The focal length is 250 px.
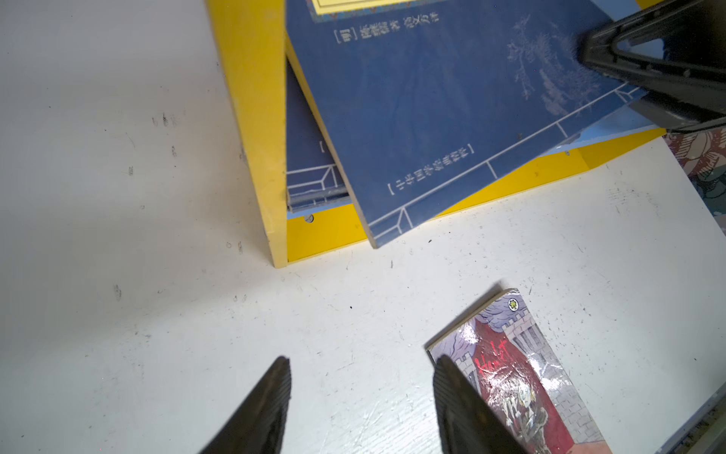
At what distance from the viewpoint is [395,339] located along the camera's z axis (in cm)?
26.2

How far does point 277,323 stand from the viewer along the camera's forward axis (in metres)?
0.24

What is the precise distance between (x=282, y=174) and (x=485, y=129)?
10.6cm

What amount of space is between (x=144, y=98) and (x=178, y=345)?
240mm

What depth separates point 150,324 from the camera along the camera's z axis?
21.4 centimetres

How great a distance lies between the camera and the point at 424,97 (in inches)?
4.99

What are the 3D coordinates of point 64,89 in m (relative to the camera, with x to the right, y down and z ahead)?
(-0.296, -0.122, 0.253)

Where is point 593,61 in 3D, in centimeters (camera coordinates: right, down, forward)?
(13.4, -8.6, 14.7)

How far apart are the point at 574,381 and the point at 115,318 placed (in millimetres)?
475

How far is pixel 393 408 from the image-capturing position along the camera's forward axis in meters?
0.24

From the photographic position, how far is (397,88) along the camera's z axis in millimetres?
123

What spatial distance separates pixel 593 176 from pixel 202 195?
0.58 m

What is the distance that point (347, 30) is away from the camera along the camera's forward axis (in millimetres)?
119

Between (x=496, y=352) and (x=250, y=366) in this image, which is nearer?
(x=250, y=366)

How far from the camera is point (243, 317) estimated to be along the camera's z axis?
233 millimetres

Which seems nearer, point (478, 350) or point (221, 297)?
point (221, 297)

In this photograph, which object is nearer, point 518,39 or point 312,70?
point 312,70

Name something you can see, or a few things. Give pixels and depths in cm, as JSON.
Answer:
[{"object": "top navy book", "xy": [432, 118], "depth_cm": 12.6}]
